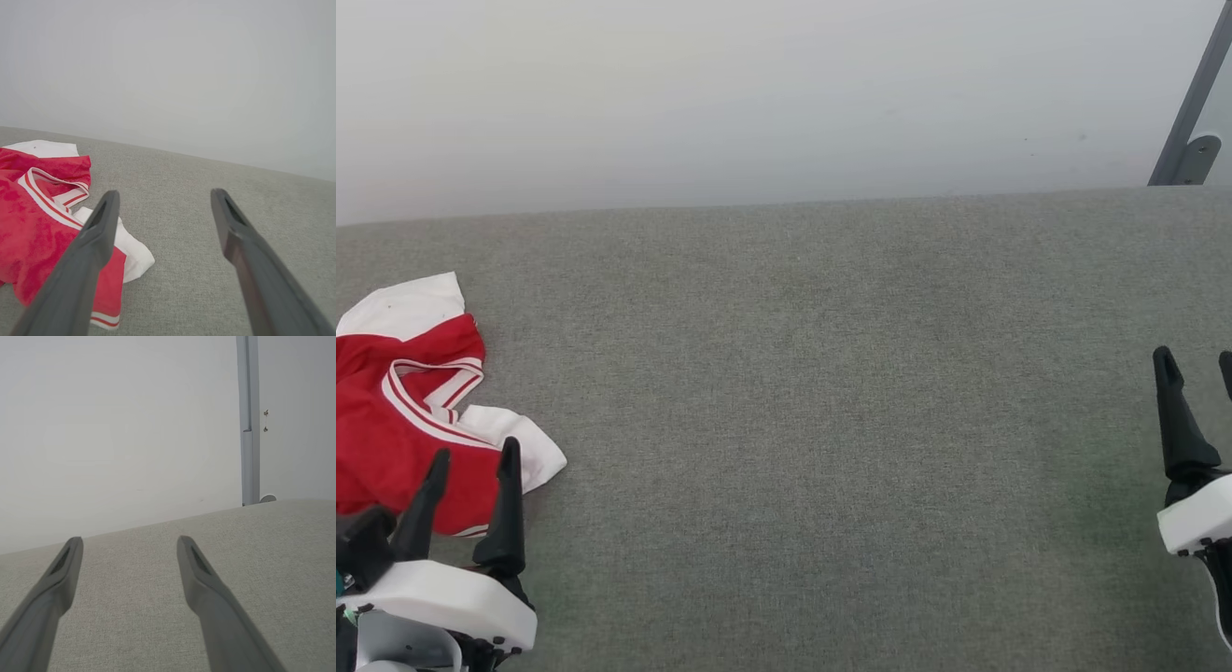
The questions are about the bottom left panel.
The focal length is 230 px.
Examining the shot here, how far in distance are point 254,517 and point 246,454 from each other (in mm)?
232

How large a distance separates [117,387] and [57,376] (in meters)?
0.119

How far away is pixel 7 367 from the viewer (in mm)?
387

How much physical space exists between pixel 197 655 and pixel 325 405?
0.607m

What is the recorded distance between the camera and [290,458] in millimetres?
619

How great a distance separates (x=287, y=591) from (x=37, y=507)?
1.646 ft

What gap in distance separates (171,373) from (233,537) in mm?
329

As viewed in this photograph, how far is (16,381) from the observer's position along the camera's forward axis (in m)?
0.399

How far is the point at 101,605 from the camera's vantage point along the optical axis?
10.98 inches

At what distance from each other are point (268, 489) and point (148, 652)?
1.736 feet

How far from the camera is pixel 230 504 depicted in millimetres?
589

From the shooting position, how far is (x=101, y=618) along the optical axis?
0.264 meters

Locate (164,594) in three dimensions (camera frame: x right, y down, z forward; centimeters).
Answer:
(-0.5, 11.0, 28.3)

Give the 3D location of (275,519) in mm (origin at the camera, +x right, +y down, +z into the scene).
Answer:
(163, 24, 392)

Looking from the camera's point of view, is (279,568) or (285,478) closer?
(279,568)

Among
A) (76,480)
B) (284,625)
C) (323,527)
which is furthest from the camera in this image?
(76,480)

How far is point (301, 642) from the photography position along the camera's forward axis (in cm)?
22.4

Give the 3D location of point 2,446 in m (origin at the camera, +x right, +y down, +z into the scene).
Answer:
(-0.353, -0.124, 0.436)

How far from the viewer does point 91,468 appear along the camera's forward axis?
0.495 metres

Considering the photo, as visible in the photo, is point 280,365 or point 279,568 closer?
point 279,568

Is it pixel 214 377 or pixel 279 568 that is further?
pixel 214 377

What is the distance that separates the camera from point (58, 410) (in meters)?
0.436

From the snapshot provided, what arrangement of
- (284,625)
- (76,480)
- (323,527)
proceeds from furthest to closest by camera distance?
(76,480), (323,527), (284,625)
